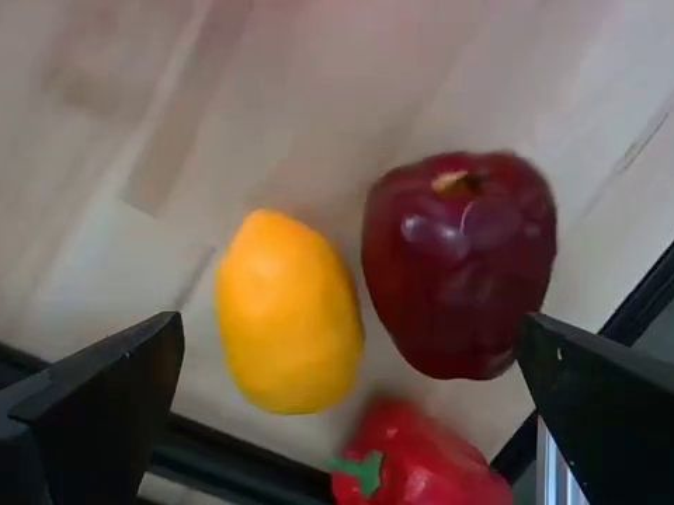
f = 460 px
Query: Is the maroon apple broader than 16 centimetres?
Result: no
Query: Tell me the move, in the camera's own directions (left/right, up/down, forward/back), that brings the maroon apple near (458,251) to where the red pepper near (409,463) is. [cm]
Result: 0.5 centimetres to the left, 8.5 centimetres down, 4.4 centimetres forward
